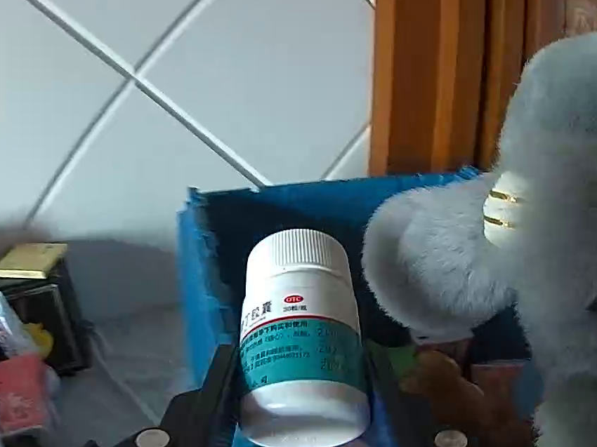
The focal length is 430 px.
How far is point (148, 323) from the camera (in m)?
0.750
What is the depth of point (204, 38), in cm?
63.8
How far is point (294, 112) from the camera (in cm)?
76.8
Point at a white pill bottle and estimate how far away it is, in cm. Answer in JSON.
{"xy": [304, 399], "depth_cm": 9.6}
